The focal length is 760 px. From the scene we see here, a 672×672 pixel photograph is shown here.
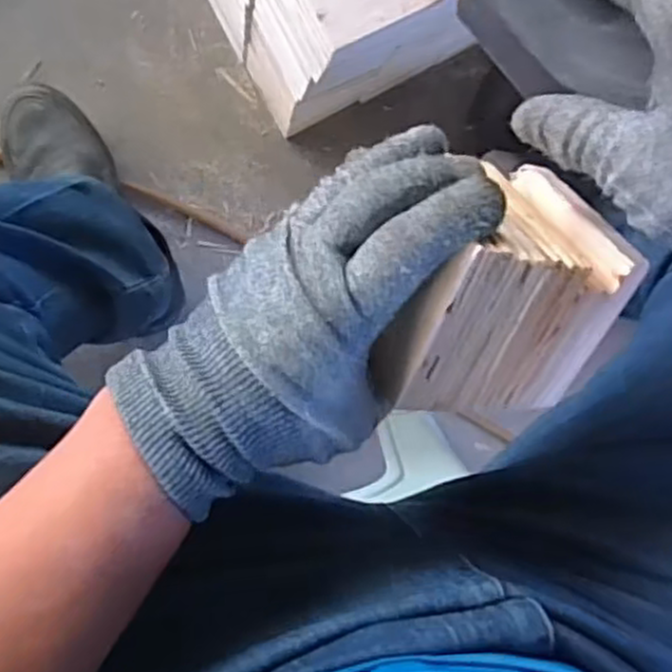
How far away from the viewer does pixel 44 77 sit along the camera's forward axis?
2.508 ft

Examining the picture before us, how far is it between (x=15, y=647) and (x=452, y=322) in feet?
0.675

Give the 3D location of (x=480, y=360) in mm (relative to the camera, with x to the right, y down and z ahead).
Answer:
(64, 9, 342)

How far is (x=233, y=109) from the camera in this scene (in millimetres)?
787

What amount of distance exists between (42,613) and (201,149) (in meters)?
0.583

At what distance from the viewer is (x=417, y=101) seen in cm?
81.1

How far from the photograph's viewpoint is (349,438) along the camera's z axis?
331mm

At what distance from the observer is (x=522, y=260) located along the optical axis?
1.014 feet

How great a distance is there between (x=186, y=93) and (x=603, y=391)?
531 mm

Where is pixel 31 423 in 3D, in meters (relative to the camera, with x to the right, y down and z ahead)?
(-0.141, 0.039, 0.350)

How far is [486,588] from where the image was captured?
34.1 cm

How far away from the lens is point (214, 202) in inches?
31.30

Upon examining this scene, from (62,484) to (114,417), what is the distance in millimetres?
33

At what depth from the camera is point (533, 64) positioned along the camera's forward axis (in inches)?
12.92

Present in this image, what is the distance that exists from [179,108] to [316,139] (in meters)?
0.151

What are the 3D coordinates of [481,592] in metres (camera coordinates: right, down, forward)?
(0.062, 0.108, 0.341)

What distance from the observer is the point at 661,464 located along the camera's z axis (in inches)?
16.25

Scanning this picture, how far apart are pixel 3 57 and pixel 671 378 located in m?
0.708
